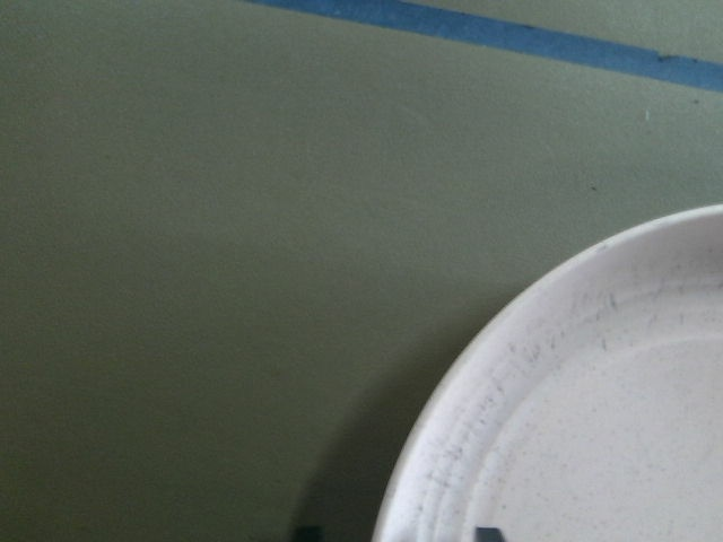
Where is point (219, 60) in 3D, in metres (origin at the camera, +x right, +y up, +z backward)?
(-0.054, 0.081, -0.199)

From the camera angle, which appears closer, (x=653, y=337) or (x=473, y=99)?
(x=653, y=337)

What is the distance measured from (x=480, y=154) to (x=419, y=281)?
0.190ft

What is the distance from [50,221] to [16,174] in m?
0.021

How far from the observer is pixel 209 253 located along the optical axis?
19.8cm

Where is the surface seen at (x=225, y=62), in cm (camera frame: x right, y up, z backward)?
(-5.2, 8.0, -19.9)

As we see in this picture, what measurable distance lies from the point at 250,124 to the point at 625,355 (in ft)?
0.528

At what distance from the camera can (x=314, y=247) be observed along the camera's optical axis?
203mm

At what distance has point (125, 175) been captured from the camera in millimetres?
195

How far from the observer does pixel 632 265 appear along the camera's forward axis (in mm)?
177

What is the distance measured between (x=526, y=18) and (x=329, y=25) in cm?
8.1

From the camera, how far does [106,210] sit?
0.194 m

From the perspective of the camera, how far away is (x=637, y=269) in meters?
0.178

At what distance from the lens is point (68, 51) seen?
191 millimetres

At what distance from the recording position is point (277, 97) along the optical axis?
0.202 metres

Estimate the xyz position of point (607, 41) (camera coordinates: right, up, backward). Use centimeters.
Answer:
(10.3, 9.8, -21.9)

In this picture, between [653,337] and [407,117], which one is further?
[407,117]

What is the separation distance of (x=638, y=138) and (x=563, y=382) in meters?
0.114

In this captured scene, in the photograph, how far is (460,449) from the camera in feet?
0.560

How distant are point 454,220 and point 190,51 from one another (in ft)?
0.395

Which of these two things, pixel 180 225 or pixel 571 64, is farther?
pixel 571 64
